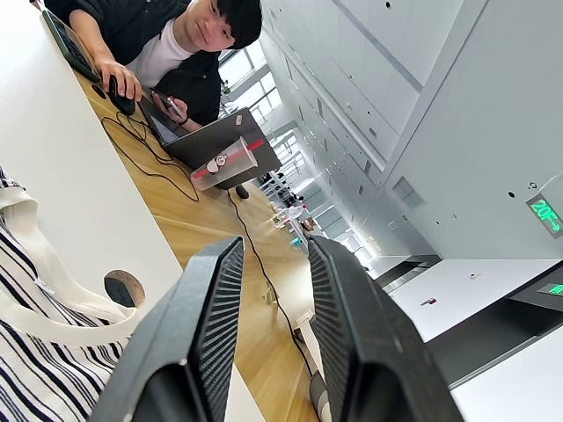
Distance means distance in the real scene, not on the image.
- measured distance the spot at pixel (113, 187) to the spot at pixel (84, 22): 57.9 centimeters
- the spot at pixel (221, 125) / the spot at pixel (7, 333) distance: 58.3 centimeters
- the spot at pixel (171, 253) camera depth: 40.6 centimeters
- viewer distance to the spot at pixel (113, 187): 38.0 centimeters
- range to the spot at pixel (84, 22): 64.8 centimeters
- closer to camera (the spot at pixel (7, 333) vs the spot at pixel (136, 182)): The spot at pixel (7, 333)
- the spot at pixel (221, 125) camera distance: 65.7 centimeters
